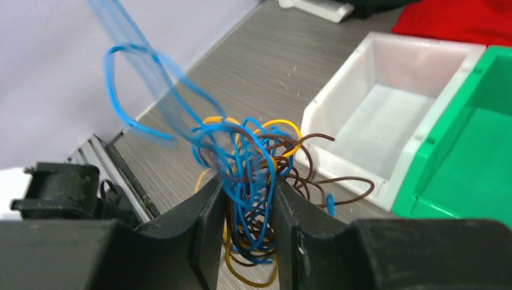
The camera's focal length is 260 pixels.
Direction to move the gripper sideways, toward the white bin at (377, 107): right.
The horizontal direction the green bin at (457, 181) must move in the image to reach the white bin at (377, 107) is left.
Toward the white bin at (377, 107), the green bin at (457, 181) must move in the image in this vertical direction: up.
